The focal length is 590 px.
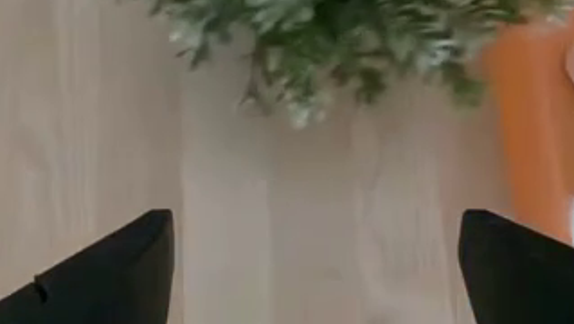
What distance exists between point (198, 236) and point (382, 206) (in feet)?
0.331

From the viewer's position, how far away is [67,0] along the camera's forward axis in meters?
0.336

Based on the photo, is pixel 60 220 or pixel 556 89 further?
pixel 556 89

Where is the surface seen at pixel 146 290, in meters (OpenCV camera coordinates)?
(-0.021, 0.020, 0.090)

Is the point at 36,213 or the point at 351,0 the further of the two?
the point at 36,213

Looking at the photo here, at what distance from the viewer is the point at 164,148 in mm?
324

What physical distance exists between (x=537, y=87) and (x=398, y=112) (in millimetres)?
72

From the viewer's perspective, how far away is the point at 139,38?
1.096 ft

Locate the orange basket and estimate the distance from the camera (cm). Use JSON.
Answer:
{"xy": [526, 76], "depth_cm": 30.8}

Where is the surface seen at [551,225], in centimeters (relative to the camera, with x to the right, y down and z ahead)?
(12.3, 3.0, 28.1)

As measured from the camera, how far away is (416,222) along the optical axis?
1.061ft

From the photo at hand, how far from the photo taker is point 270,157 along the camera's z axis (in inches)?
12.83

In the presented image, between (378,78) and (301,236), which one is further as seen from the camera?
(301,236)

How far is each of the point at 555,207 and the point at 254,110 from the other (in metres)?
0.159

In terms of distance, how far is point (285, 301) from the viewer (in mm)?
313

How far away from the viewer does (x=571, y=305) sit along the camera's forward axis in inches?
3.00

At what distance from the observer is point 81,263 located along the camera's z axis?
8.1 centimetres
